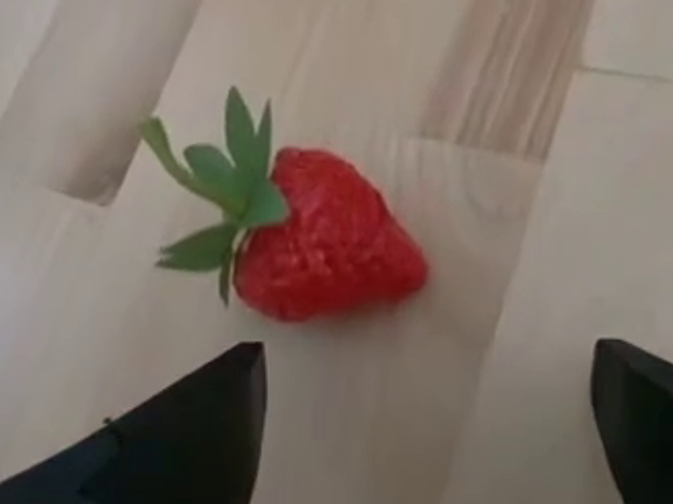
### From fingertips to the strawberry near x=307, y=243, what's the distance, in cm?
2.9

